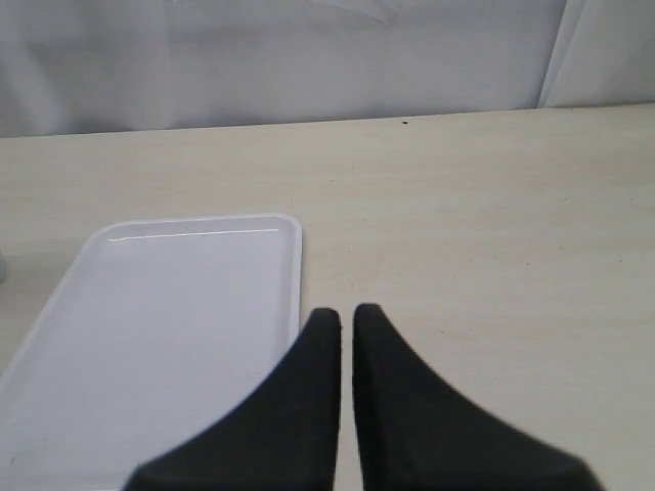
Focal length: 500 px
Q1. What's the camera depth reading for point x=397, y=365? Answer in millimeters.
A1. That's 86 mm.

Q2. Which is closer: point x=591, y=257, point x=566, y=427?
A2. Pretty sure it's point x=566, y=427.

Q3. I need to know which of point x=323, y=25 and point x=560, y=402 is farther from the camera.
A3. I think point x=323, y=25.

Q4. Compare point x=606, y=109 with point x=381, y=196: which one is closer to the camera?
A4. Point x=381, y=196 is closer to the camera.

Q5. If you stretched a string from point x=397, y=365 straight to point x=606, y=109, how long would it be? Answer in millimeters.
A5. About 705 mm, straight-line.

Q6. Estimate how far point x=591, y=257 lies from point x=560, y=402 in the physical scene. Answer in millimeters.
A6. Roughly 158 mm in a straight line.

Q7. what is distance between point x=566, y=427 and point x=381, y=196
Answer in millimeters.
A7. Somewhere around 279 mm.

